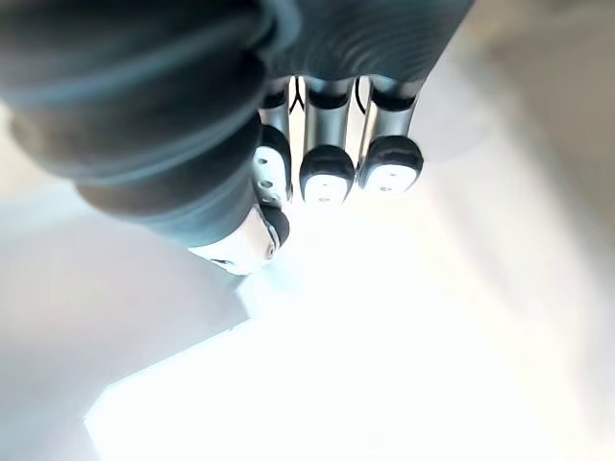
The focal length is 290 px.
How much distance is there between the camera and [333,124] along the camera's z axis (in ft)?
0.410

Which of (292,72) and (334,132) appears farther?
(334,132)

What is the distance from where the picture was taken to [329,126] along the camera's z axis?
126mm

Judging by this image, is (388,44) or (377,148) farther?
(377,148)

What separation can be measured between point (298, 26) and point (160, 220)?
51 mm

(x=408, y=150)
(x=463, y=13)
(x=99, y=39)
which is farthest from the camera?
(x=408, y=150)

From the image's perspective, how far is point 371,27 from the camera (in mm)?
63

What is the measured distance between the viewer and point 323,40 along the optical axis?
0.210 feet

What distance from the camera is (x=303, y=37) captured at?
2.45 inches

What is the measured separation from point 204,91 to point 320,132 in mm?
82

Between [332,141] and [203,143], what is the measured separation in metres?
0.083

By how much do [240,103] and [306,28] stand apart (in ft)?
0.070

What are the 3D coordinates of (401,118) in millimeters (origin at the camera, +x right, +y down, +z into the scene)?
(39, -48, 113)

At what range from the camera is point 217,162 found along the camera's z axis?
0.063 meters

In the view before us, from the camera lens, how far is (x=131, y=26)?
4.0 centimetres

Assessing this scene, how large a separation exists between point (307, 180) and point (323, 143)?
0.020 metres

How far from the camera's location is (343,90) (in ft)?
0.381

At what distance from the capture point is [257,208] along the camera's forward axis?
0.340ft

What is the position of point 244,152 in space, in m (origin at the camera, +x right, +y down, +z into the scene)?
(-0.013, -0.021, 0.067)

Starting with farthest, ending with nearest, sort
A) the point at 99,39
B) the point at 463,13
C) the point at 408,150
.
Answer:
the point at 408,150
the point at 463,13
the point at 99,39

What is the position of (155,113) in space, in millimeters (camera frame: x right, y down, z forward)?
(-25, -22, 51)

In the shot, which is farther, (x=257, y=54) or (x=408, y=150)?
(x=408, y=150)

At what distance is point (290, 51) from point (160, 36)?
3.1 cm
